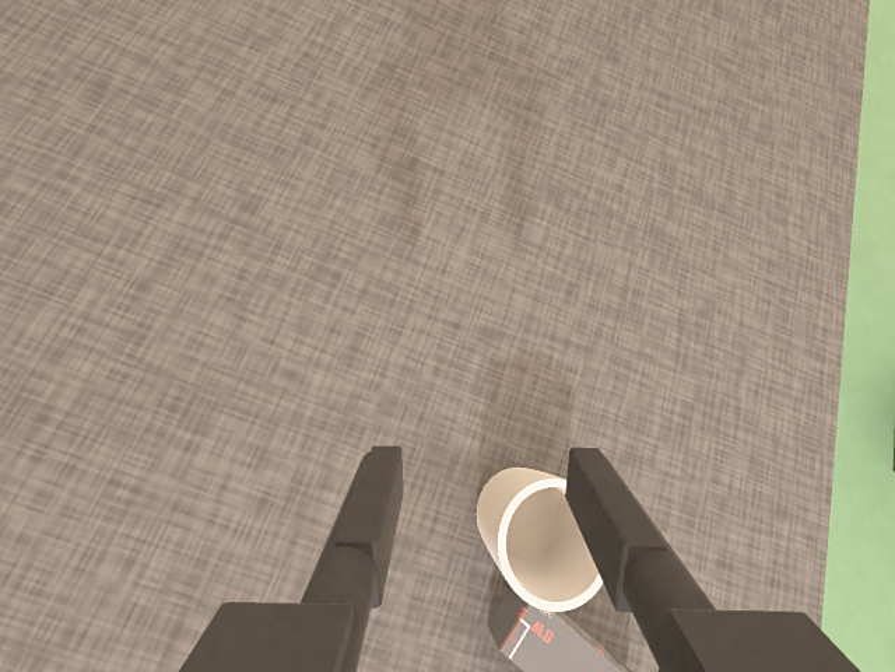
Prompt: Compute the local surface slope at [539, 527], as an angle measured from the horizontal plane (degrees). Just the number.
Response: 0

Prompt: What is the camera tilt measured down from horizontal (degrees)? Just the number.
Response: 75

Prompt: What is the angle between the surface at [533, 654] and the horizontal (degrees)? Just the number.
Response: 0

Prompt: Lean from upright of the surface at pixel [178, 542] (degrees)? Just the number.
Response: 90

